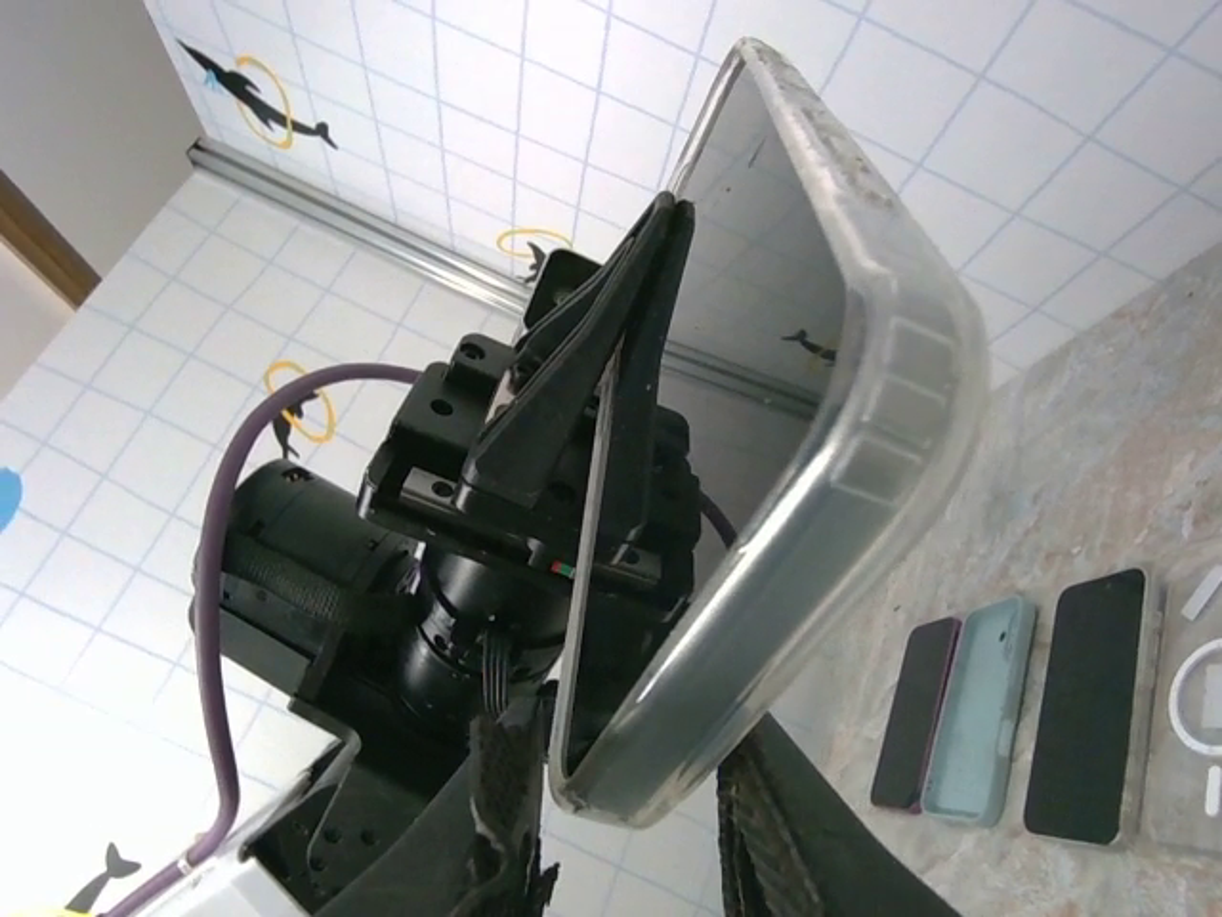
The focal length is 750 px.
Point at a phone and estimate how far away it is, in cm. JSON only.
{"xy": [930, 640], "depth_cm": 58.9}
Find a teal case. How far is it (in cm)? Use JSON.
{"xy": [974, 740], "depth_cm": 48.7}
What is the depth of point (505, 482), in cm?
18.5
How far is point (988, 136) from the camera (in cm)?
50.8
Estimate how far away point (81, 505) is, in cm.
79.0
